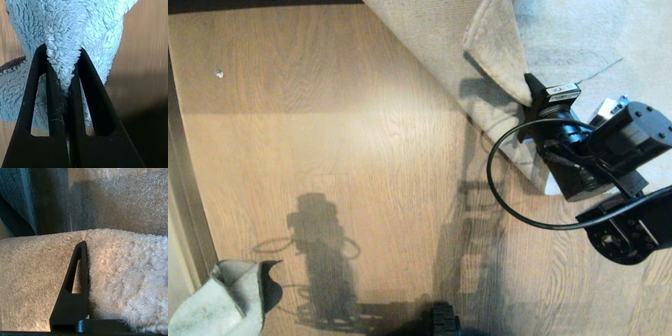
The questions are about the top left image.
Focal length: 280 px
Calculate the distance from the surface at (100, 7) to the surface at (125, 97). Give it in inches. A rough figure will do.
19 inches
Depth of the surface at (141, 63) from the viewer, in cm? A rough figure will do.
56 centimeters
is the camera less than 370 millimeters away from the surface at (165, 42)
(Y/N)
N
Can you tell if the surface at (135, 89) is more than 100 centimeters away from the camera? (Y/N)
N
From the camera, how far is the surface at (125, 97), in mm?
605 millimeters
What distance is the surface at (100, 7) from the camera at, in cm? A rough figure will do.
13 centimeters
